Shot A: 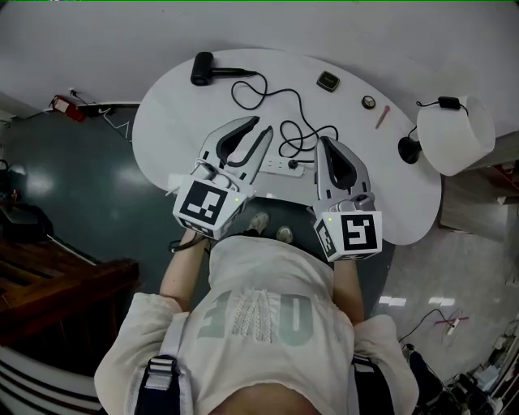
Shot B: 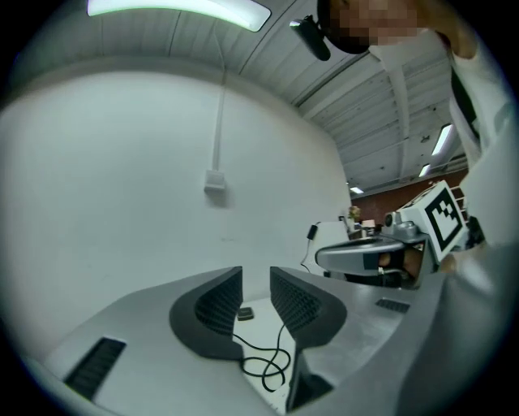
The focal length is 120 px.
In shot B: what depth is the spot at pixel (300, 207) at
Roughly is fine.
0.87 meters
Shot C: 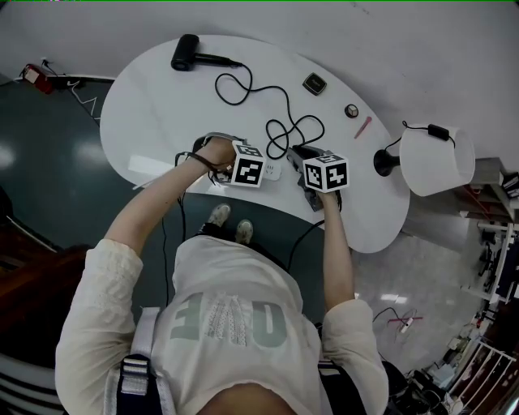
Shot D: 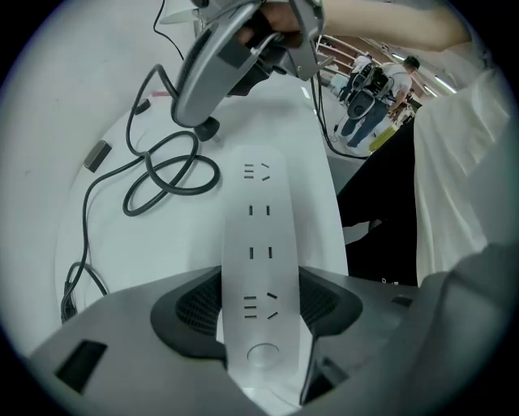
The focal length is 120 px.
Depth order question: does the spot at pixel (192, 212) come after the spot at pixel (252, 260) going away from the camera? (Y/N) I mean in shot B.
N
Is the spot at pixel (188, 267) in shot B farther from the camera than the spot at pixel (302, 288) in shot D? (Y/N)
Y
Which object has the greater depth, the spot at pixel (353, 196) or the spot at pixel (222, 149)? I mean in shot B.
the spot at pixel (353, 196)
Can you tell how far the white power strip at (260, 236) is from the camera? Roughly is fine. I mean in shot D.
0.09 meters
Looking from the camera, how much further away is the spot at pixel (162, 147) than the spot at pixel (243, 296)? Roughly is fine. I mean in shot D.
0.08 meters
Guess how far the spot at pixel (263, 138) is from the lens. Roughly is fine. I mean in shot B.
0.80 meters
